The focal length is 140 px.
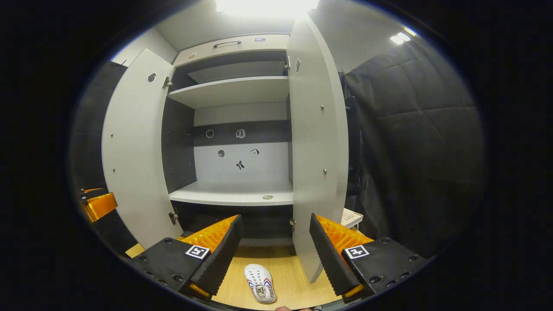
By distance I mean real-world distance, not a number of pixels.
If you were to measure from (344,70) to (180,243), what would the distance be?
5.189 ft

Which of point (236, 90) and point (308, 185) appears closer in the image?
point (308, 185)

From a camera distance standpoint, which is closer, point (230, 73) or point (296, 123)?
point (296, 123)

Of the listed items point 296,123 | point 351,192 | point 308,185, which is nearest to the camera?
point 308,185

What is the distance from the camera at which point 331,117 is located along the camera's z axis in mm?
141

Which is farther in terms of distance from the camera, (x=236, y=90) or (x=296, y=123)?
(x=236, y=90)

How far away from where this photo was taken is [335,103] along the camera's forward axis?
5.07 inches

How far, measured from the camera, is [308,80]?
197 mm

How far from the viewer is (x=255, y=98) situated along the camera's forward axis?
588 mm

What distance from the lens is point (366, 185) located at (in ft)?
2.76

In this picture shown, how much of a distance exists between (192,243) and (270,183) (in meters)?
0.54

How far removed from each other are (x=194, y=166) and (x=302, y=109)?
0.64m

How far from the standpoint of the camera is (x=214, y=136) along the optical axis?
2.113 feet

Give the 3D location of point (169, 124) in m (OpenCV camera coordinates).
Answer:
(-0.442, -0.160, 0.412)

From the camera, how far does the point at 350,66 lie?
34.71 inches

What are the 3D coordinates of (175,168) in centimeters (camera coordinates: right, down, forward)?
(-43.2, 4.6, 46.3)

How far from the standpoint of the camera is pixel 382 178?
710 millimetres

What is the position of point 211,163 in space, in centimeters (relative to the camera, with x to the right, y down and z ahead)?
(-34.2, 2.8, 65.3)

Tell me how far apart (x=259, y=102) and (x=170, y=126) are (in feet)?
1.47

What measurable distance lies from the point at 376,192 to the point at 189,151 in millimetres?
1191

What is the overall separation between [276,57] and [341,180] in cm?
59.5

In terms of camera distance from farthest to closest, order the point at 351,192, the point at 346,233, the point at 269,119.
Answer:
the point at 351,192
the point at 269,119
the point at 346,233

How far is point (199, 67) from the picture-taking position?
0.41 m
